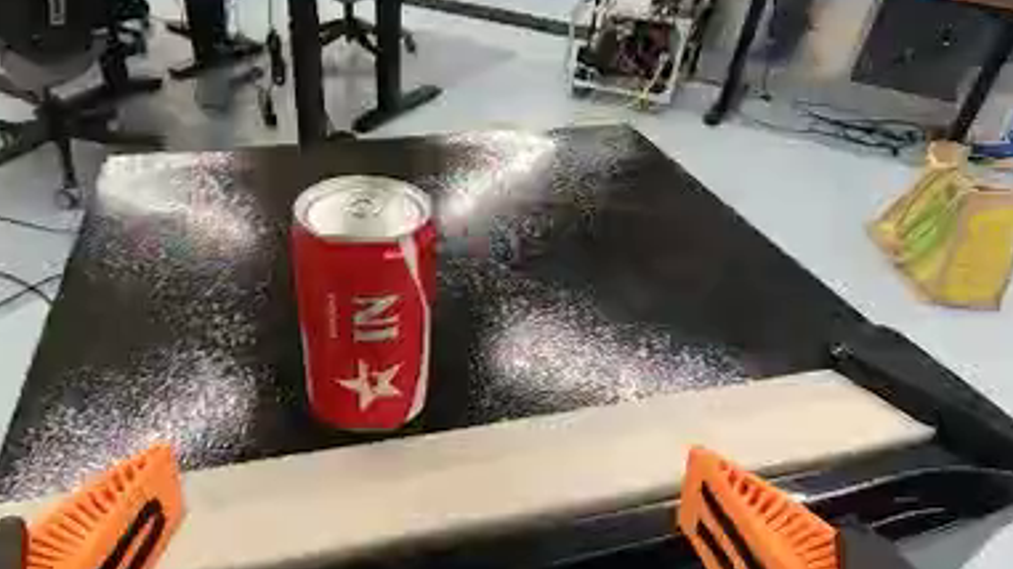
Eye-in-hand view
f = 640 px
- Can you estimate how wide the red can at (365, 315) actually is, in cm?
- about 5.6 cm
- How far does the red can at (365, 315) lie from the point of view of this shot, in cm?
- about 26.0 cm
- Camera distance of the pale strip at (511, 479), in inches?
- about 10.9 in
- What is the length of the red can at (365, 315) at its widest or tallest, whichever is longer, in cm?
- about 11.5 cm
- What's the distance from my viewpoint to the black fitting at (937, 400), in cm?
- about 30.7 cm
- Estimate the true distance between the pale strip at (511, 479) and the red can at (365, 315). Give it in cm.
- about 9.6 cm
